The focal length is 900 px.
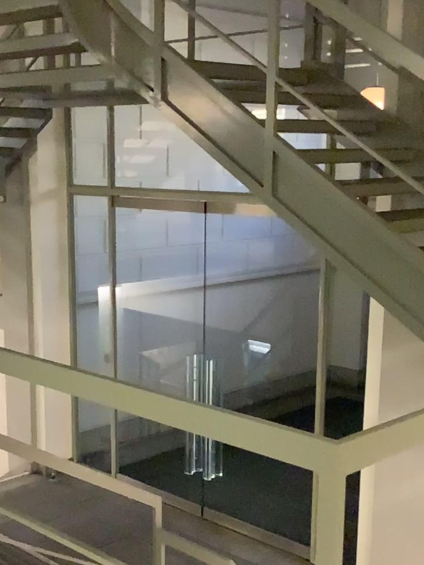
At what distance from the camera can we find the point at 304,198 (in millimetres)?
4613

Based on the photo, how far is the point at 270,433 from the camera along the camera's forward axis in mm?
2132

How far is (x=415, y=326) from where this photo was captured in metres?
4.31

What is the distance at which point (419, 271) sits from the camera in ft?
14.1

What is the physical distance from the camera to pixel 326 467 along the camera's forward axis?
6.74ft

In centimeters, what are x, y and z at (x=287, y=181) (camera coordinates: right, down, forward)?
(39, -51, 471)

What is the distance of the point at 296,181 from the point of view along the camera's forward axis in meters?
4.66

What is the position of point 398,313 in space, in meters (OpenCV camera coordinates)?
(0.89, 0.15, 4.35)

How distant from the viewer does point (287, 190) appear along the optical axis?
4.72 metres

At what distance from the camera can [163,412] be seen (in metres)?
2.33

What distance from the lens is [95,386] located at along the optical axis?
2.60m
